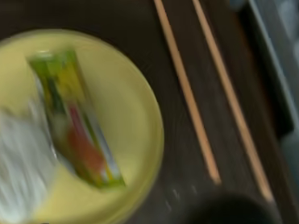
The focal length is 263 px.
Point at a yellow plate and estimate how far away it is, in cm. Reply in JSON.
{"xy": [126, 104], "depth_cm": 24.7}
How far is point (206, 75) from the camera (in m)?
0.265
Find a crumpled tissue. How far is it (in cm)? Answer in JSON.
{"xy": [7, 164], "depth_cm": 20.4}
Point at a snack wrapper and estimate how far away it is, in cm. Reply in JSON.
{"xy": [73, 120], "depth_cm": 22.8}
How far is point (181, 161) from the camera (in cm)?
24.7
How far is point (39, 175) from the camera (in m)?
0.208
